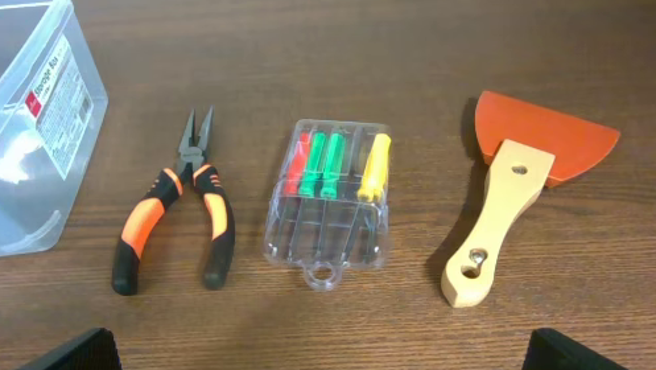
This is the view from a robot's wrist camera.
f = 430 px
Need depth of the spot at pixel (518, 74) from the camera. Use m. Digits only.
0.382
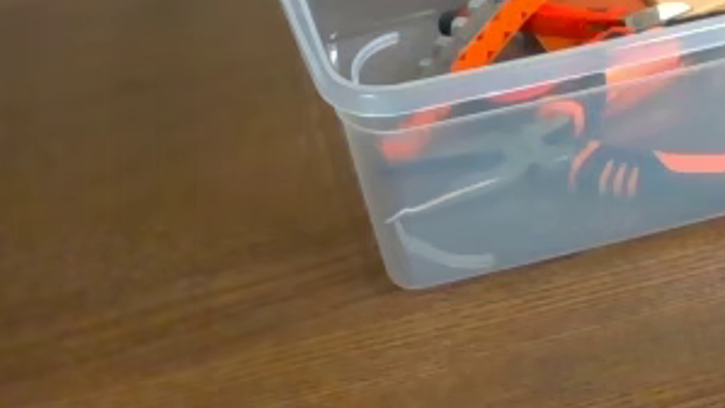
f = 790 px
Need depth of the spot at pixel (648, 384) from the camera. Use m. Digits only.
0.241
